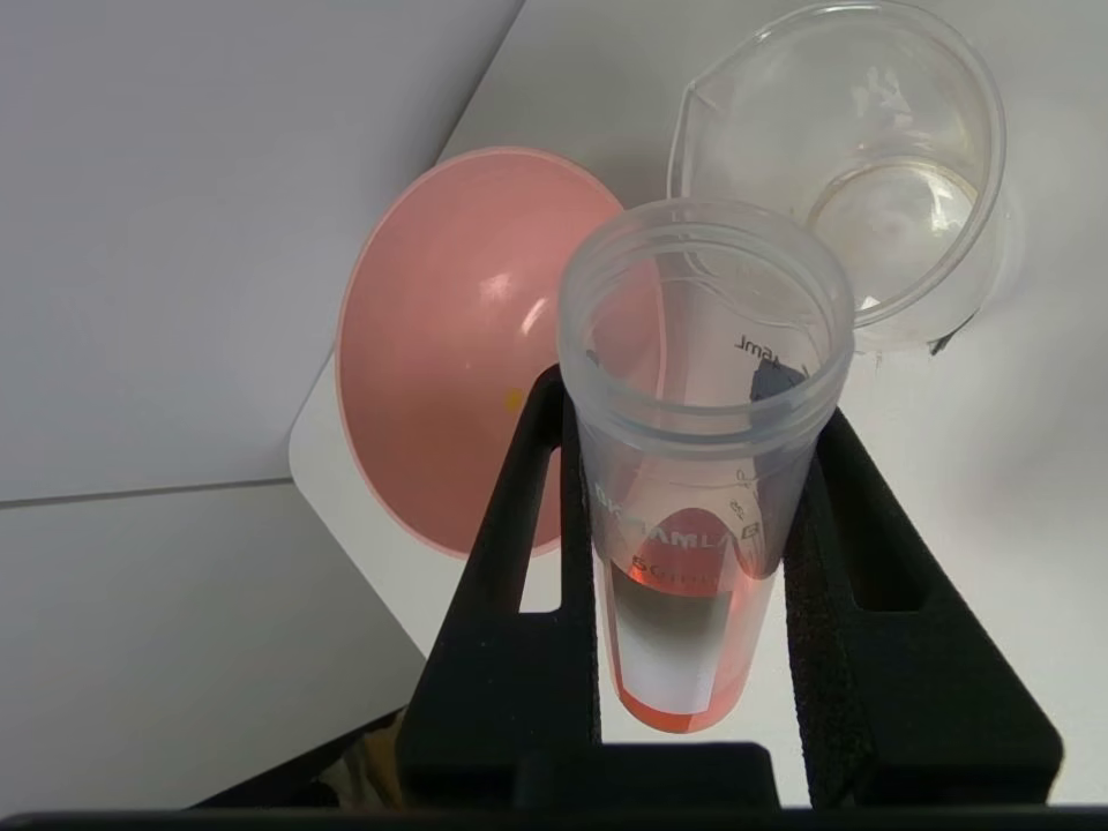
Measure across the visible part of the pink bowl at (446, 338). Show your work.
Physical span ≈ 14.4 cm
Edges: (374, 491), (530, 150)
Span in pixels = √((530 - 374)² + (491 - 150)²) = 375 px
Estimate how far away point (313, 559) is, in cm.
53.2
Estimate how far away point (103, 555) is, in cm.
38.5
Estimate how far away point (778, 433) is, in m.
0.089
